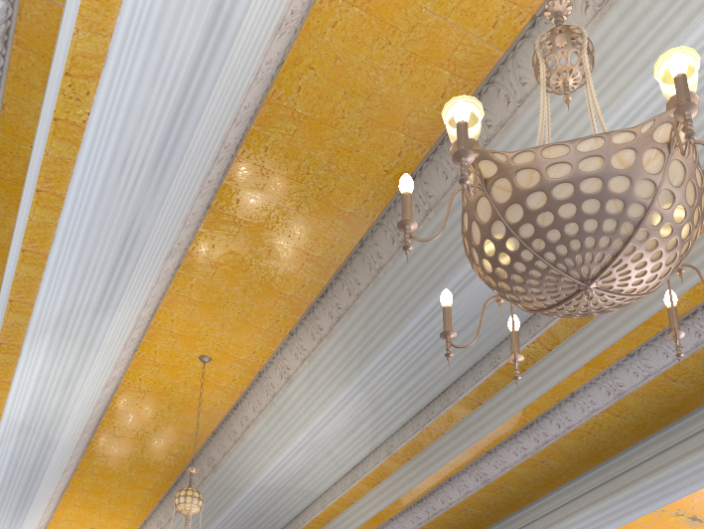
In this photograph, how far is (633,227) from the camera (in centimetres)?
231

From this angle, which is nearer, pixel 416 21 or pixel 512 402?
pixel 416 21

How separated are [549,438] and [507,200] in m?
2.99

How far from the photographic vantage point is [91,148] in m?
4.13

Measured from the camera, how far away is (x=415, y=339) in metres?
5.38

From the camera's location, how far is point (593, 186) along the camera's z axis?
7.45ft

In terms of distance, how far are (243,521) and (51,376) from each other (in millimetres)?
2641

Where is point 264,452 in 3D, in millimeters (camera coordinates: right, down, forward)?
(-718, 1487, 6806)

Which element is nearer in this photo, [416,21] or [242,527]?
[416,21]

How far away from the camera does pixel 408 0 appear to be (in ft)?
13.9

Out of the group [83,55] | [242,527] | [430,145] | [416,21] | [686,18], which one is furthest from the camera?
[242,527]

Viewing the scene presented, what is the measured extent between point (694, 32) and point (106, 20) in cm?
225

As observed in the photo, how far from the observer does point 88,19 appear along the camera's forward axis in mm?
3357

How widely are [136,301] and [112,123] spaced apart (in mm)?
1645

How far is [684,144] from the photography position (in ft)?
7.52

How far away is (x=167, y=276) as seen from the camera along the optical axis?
5.65 meters

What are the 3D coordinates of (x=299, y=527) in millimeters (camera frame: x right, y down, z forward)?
(-465, 2176, 6978)

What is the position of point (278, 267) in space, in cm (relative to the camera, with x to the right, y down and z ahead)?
(-47, 4, 568)

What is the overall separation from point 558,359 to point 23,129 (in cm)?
283

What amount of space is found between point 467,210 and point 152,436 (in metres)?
5.64

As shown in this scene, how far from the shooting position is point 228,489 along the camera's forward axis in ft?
24.3

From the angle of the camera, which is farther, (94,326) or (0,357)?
(94,326)

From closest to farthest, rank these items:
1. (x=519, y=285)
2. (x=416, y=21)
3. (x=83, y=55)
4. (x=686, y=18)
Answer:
(x=519, y=285) → (x=83, y=55) → (x=686, y=18) → (x=416, y=21)
